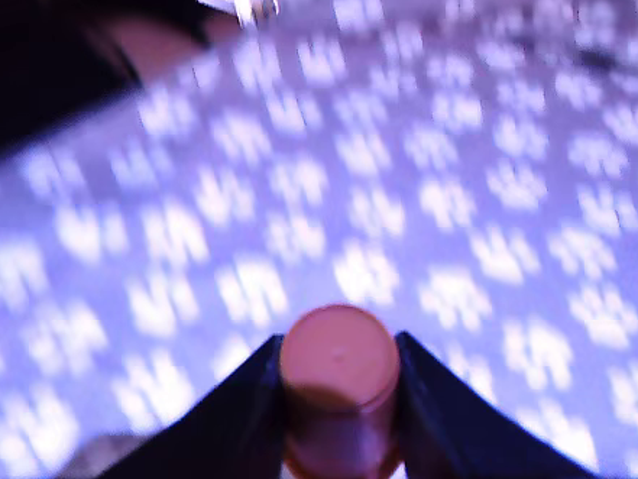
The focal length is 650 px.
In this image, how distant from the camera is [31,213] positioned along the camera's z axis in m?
0.309

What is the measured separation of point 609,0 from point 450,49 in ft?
0.421

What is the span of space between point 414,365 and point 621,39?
0.398m

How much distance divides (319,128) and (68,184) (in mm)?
146

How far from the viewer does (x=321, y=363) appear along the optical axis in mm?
106

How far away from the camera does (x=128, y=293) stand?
307 millimetres

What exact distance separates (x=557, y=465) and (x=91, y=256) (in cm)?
26.6

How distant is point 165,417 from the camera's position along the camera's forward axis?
0.272 meters

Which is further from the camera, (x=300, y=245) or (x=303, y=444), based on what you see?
(x=300, y=245)

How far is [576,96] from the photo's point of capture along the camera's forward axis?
427mm

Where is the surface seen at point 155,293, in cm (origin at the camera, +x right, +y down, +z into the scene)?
(-7.7, 2.5, 30.8)

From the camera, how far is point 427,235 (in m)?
0.344

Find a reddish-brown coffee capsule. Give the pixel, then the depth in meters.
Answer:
(339, 400), 0.102 meters

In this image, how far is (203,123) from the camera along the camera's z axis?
376mm

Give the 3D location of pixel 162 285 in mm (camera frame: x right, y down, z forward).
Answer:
(-74, 22, 311)

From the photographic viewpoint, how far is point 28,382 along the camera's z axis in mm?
277

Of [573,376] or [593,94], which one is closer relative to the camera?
[573,376]

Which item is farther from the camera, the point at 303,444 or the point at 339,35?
the point at 339,35
